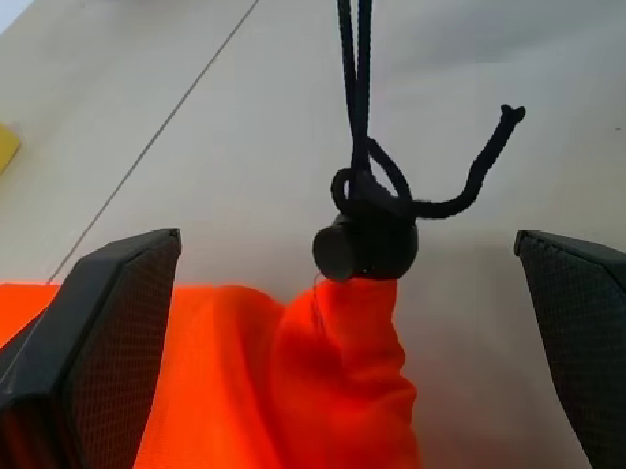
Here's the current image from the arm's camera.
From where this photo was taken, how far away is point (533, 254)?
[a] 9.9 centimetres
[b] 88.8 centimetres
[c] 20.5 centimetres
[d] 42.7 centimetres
a
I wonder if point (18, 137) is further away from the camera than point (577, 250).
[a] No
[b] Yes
b
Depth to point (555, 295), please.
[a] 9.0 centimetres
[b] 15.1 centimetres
a
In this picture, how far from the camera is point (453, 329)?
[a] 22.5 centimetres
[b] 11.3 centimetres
b
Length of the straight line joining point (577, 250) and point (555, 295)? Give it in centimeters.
0.9 centimetres
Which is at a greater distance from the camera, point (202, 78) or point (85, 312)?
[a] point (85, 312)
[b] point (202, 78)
b
